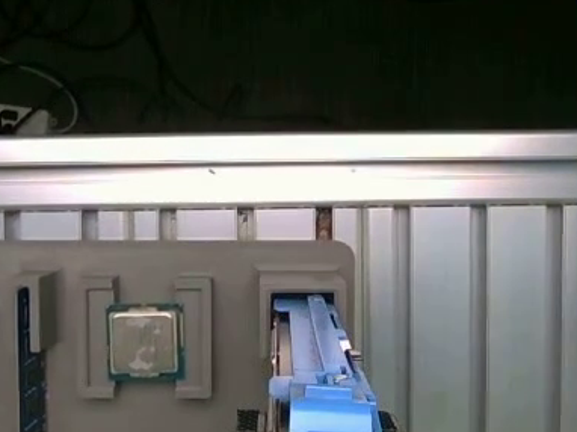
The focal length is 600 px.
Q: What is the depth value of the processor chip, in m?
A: 0.286m
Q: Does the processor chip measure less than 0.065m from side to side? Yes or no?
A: yes
